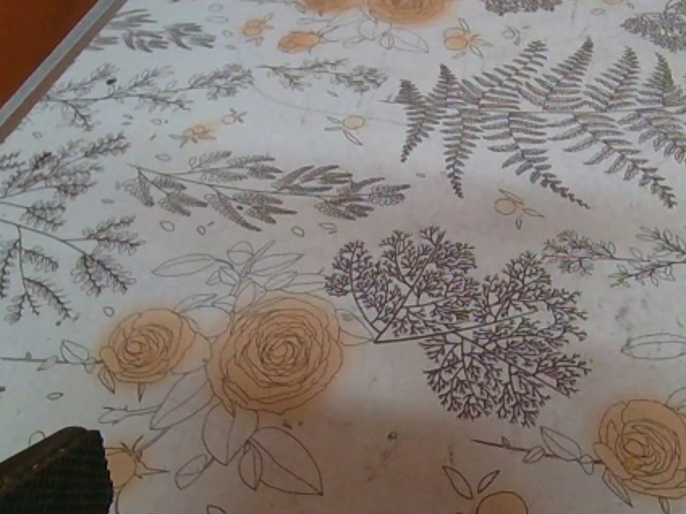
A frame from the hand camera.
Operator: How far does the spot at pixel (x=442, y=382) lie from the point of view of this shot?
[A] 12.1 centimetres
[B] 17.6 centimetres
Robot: B
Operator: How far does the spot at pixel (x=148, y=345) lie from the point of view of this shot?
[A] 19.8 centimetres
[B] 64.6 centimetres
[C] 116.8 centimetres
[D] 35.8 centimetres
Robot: A
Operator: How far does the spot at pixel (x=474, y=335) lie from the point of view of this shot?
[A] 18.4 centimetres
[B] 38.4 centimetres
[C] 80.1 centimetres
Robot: A
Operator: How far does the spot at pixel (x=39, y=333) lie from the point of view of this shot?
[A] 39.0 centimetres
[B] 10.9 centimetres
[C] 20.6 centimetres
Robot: C
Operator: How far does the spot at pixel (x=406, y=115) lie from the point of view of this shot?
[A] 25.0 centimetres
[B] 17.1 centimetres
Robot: A
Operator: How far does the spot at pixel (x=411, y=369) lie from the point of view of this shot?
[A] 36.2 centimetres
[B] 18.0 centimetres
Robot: B
